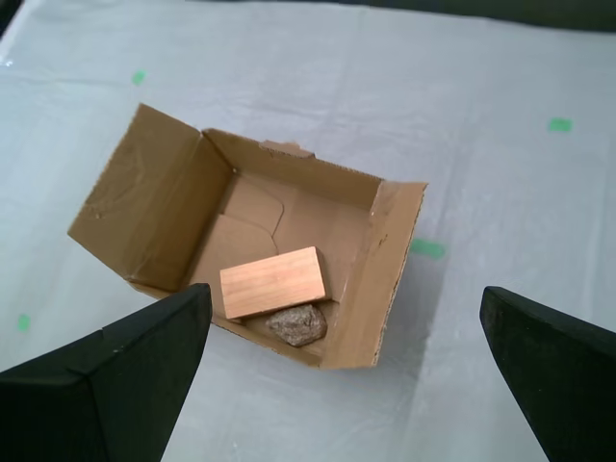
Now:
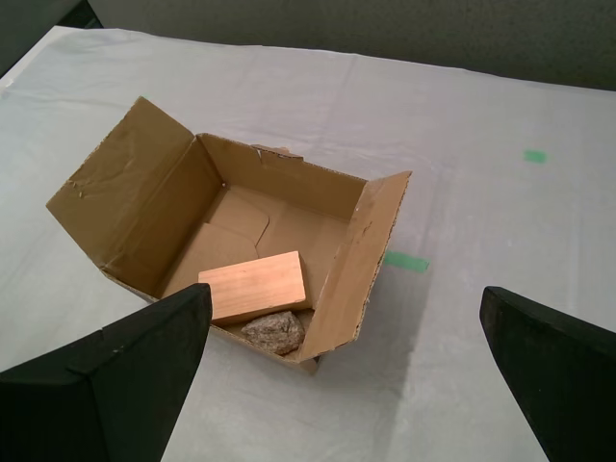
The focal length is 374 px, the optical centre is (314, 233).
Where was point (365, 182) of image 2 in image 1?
[380, 181]
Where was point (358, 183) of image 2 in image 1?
[373, 181]
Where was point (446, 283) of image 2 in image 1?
[462, 268]
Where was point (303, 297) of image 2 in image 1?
[323, 294]
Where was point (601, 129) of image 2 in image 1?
out of view
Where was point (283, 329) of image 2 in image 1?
[305, 323]
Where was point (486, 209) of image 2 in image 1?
[505, 186]
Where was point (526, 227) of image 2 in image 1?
[546, 205]
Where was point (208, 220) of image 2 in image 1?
[223, 211]
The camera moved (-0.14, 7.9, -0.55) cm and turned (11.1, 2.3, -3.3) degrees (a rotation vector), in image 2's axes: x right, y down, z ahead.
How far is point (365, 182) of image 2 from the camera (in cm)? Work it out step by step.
Match in image 1: (380, 181)
Lens distortion: small
Without the rotation = (380, 181) rotated by (-11.1, -2.3, 3.3) degrees = (365, 257)
Disparity in y = 257 - 182 = 75 px
Pixels from centre = 257 - 233 = 24 px
Depth = (focal length * move down - pixels from centre * move ahead) / disparity = (374 * 7.9 - 24 * (-0.55)) / 75 = (2954.6 - (-13.2)) / 75 = 2967.8 / 75 = 39.6 cm
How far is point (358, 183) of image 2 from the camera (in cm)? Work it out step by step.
Match in image 1: (373, 181)
Lens distortion: small
Without the rotation = (373, 181) rotated by (-11.1, -2.3, 3.3) degrees = (358, 257)
Disparity in y = 257 - 183 = 74 px
Pixels from centre = 257 - 233 = 24 px
Depth = (focal length * move down - pixels from centre * move ahead) / disparity = (374 * 7.9 - 24 * (-0.55)) / 74 = (2954.6 - (-13.2)) / 74 = 2967.8 / 74 = 40.1 cm
